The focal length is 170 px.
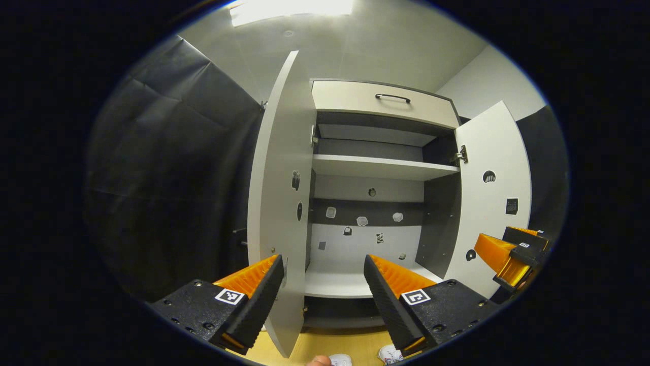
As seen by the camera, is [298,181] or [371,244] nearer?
[298,181]

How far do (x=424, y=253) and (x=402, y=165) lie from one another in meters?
0.446

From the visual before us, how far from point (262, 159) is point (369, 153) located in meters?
0.569

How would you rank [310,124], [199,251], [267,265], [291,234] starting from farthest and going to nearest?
[199,251] → [310,124] → [291,234] → [267,265]

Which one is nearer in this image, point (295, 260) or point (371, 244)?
point (295, 260)

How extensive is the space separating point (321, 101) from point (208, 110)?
1.689 feet

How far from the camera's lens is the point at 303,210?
33.9 centimetres

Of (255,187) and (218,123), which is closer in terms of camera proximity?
(255,187)

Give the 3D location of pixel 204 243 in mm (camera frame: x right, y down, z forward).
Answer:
(-546, 302, 543)

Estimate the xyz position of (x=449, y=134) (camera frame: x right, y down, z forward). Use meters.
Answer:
(0.448, -0.203, 0.436)

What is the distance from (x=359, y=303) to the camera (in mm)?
490

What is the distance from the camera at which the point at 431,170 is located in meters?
0.427

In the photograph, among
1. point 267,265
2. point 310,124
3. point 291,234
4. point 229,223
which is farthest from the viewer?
point 229,223

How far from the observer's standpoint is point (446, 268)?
35.8 centimetres

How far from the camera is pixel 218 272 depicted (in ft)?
1.938

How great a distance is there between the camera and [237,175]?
2.805 ft

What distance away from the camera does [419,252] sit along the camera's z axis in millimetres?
562

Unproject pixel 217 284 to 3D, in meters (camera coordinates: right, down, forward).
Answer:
(-0.073, 0.077, 0.070)

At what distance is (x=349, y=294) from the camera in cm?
38.3

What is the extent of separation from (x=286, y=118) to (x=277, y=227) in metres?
0.162

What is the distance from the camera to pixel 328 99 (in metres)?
0.442

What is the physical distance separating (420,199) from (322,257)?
510mm

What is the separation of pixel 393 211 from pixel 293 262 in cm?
49.6
